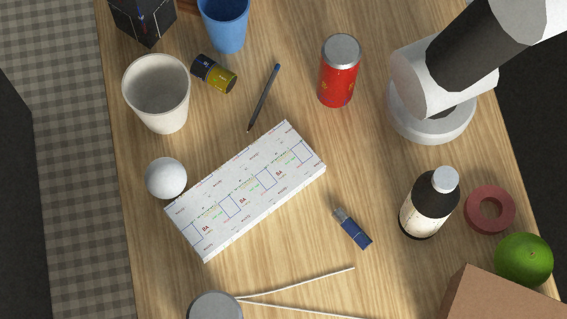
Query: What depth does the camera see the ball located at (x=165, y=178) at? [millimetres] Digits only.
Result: 1058
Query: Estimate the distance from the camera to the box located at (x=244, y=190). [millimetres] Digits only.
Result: 1084
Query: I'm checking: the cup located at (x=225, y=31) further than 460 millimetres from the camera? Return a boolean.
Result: True
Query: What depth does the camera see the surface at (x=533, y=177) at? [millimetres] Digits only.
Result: 1656
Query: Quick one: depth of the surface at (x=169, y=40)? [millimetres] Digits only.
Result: 1190
